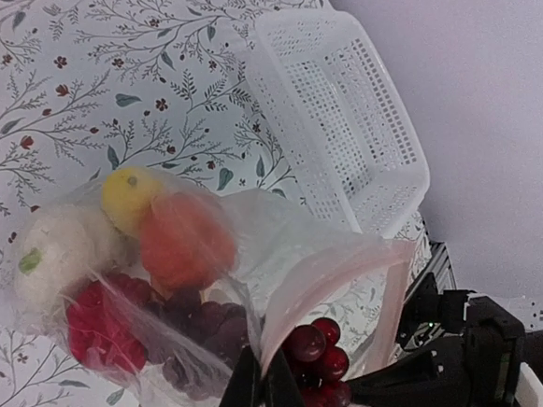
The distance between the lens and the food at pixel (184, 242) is 22.6 cm.
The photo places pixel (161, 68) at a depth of 37.6 cm.
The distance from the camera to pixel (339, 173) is 54.1 cm.
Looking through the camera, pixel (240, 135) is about 43.5 cm away.
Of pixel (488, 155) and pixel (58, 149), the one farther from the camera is pixel (488, 155).
